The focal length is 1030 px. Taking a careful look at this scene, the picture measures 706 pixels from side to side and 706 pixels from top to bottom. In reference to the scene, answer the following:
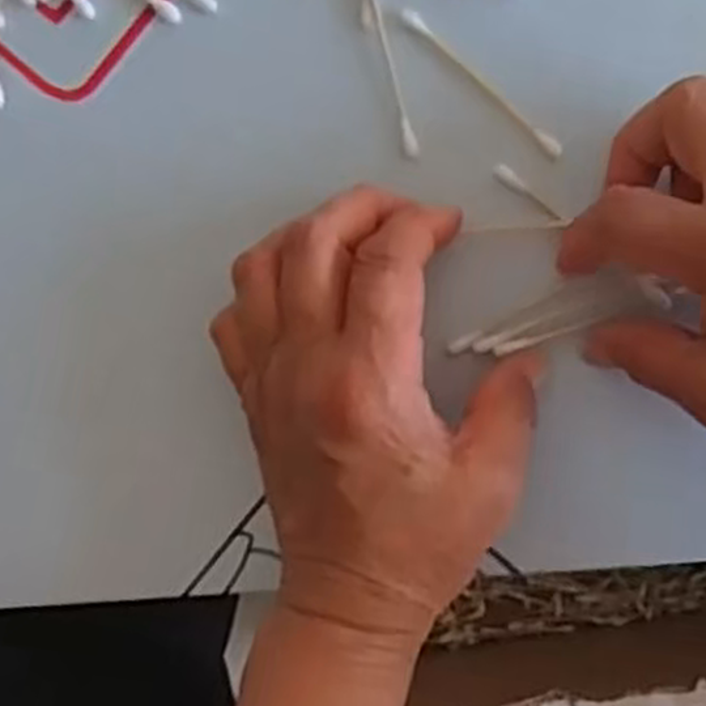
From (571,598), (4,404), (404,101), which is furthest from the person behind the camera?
(571,598)

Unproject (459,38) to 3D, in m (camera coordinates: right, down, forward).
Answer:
(0.036, -0.107, 0.345)

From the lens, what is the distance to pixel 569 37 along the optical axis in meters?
0.342

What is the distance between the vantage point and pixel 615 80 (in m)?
0.340

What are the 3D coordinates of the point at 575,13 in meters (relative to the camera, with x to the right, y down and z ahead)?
(0.076, -0.115, 0.341)

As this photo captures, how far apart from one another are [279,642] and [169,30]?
8.20 inches

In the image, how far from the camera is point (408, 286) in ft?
1.004

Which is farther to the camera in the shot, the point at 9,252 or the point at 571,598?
the point at 571,598

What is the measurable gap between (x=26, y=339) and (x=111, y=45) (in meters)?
0.108

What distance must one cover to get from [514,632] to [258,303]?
52.8cm

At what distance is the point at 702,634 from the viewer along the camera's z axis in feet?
2.457

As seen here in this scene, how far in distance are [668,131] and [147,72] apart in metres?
0.183

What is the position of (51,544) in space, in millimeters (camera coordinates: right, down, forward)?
(-109, 70, 393)

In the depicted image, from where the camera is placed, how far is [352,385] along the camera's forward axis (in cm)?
29.2

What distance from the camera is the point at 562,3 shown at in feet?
1.121

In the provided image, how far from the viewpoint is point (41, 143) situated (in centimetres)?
37.2

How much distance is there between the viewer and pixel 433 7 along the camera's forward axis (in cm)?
34.5

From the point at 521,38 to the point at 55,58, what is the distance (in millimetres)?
161

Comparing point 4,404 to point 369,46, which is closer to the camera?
point 369,46

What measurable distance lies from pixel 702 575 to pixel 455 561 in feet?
1.670

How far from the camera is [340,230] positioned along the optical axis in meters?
0.315

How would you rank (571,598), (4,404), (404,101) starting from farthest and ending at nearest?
(571,598), (4,404), (404,101)
